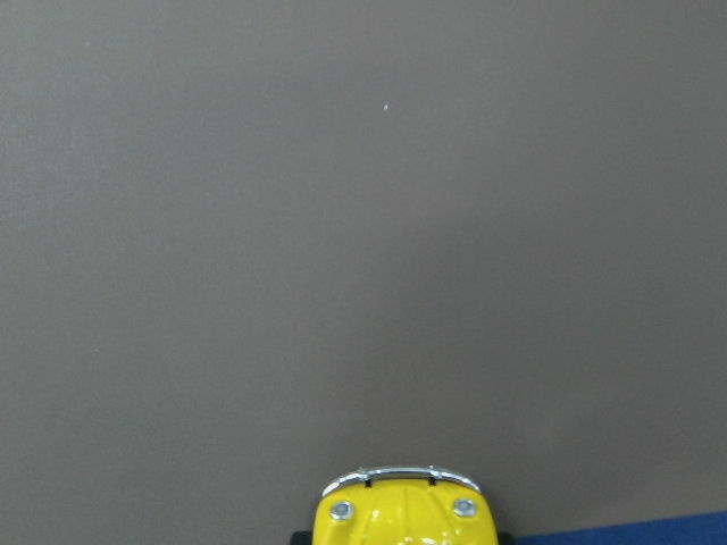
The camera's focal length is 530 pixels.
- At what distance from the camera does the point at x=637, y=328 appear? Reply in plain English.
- Somewhere near 0.168 meters.
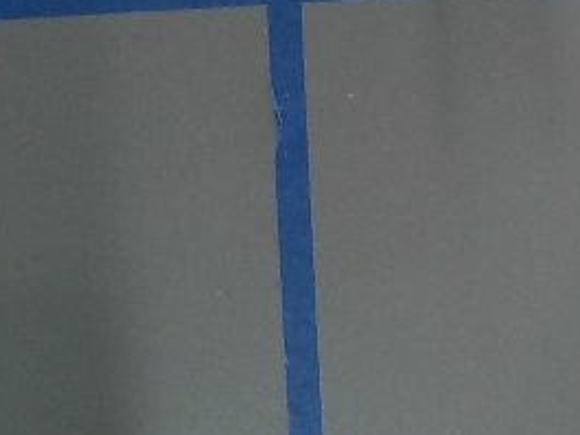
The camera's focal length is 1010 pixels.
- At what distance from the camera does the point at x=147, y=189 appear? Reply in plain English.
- Somewhere near 0.301 meters.
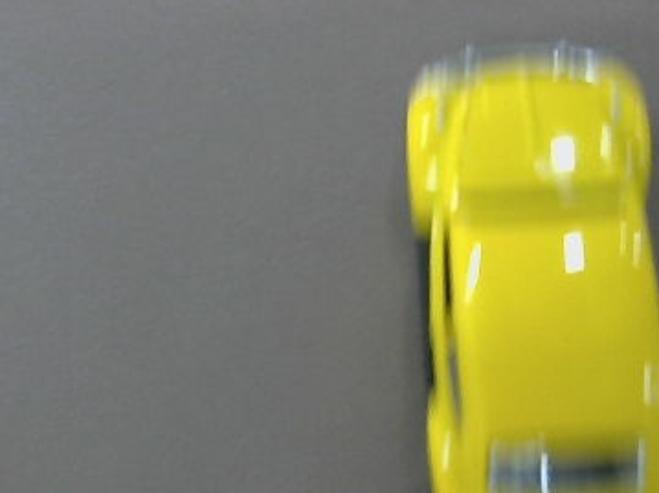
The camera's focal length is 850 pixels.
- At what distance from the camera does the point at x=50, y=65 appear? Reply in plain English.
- Somewhere near 0.209 meters.
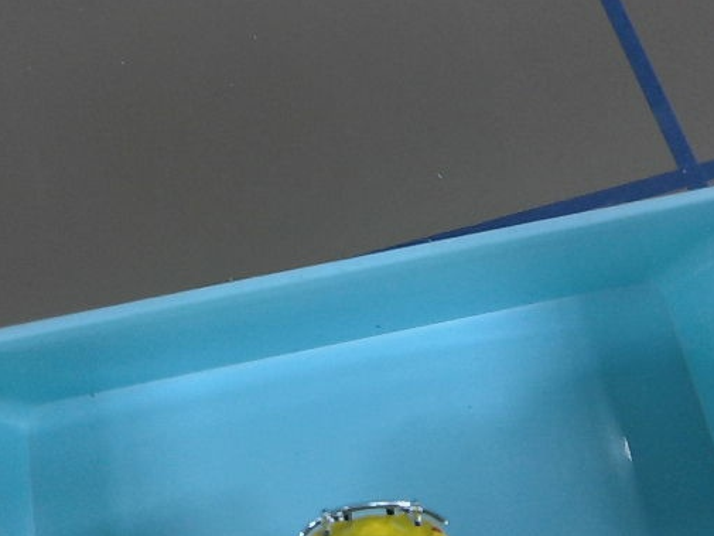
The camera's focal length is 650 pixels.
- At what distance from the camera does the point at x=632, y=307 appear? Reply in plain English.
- Somewhere near 0.304 meters.
